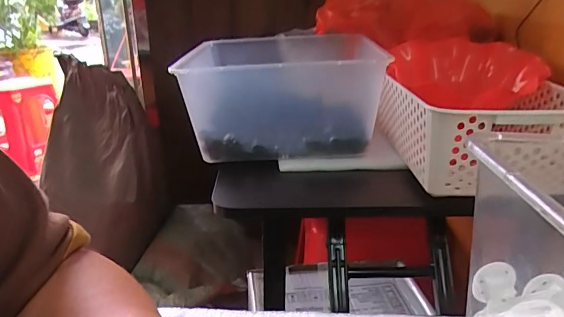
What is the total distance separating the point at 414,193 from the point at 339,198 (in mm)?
101

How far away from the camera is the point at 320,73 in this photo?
0.554 m

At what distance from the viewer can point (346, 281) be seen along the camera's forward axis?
2.077 feet

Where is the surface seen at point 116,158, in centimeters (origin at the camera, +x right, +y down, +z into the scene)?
(-41.3, 0.1, 106.9)

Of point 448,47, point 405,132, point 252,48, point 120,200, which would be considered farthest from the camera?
point 120,200

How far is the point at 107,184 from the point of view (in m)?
1.098

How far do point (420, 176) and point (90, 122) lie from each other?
0.880 metres

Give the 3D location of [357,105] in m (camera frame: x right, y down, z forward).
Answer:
(0.109, -0.076, 0.618)

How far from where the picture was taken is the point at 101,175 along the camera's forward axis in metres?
1.097

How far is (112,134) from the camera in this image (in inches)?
41.92

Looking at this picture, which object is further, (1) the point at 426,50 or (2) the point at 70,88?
(2) the point at 70,88

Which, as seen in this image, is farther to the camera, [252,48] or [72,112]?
[72,112]

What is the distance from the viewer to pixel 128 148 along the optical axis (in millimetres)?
1046

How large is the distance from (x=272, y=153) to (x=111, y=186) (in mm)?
644

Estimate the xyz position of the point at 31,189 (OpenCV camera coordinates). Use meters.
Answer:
(-0.152, 0.019, 0.259)

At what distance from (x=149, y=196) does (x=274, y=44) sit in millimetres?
523

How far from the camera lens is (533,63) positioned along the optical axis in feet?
2.010

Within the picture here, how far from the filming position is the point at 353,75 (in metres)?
0.558

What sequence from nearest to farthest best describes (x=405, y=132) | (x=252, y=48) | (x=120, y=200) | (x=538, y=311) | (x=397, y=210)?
(x=538, y=311) < (x=397, y=210) < (x=405, y=132) < (x=252, y=48) < (x=120, y=200)

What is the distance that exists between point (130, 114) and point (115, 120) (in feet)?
0.225

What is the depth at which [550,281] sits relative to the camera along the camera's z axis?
0.307 metres

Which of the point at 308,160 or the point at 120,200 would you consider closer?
the point at 308,160

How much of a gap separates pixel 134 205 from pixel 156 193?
68 mm
